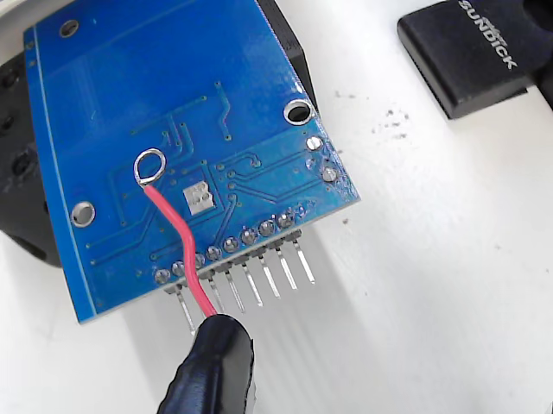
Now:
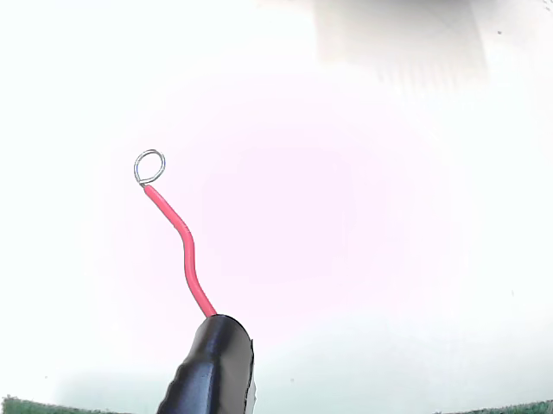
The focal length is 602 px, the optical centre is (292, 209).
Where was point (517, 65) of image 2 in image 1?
[370, 257]
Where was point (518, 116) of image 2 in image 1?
[392, 344]
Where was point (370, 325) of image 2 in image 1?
out of view
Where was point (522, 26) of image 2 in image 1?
[361, 176]
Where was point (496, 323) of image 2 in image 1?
out of view
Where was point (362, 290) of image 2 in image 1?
out of view
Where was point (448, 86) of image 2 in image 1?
[285, 341]
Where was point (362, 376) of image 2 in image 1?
out of view
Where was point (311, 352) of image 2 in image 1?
out of view
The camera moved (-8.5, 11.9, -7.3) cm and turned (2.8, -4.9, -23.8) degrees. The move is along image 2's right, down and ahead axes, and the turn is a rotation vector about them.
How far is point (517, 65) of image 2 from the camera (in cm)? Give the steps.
In image 1: (370, 257)
Lens distortion: too large to triangulate
Estimated depth ~ 28.9 cm
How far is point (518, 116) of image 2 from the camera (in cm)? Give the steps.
In image 1: (392, 344)
Lens distortion: too large to triangulate
Estimated depth ~ 27.5 cm
